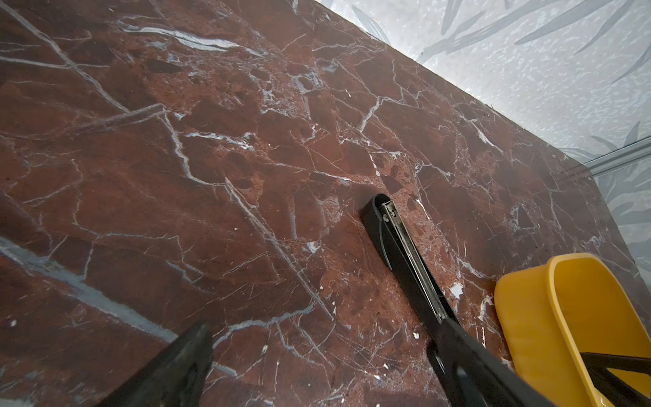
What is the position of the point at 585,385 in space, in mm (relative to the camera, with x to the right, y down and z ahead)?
(213, 139, 186)

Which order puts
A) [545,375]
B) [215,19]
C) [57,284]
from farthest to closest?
[215,19] > [545,375] > [57,284]

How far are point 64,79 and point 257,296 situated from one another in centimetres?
20.9

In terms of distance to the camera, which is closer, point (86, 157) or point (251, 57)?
point (86, 157)

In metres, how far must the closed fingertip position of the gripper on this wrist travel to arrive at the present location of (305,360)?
0.094

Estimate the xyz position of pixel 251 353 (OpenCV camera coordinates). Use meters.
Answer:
(-0.050, 0.096, 0.156)

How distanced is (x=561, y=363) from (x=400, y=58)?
1.380 ft

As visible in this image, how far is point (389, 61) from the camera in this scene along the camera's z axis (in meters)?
0.377

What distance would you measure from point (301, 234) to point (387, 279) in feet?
0.306

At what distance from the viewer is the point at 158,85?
0.651 ft

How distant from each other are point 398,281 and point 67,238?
0.250m

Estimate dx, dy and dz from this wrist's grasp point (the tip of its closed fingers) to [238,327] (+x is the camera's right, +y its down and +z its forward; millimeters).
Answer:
(-59, 30, 64)

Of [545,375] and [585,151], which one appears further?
[585,151]

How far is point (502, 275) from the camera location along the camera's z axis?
11.57 inches

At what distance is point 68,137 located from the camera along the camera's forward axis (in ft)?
0.519

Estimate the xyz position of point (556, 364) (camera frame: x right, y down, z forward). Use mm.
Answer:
(209, 136, 205)

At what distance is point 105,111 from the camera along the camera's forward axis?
174 millimetres

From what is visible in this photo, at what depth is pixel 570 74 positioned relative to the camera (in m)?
0.450

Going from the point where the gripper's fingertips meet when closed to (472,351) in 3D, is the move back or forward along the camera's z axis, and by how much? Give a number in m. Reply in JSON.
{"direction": "back", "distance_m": 0.021}

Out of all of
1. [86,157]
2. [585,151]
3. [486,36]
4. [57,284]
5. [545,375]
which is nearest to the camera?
[57,284]

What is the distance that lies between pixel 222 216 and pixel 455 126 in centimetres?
39.0

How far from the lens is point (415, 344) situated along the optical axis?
0.208 m

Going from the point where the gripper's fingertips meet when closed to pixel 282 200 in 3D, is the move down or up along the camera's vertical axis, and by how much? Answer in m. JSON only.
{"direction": "up", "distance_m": 0.053}

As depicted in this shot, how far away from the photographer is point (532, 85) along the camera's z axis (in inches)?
18.69

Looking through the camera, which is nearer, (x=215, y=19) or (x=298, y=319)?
(x=298, y=319)

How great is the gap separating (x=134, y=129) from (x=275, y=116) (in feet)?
0.387

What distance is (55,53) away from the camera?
6.87 inches
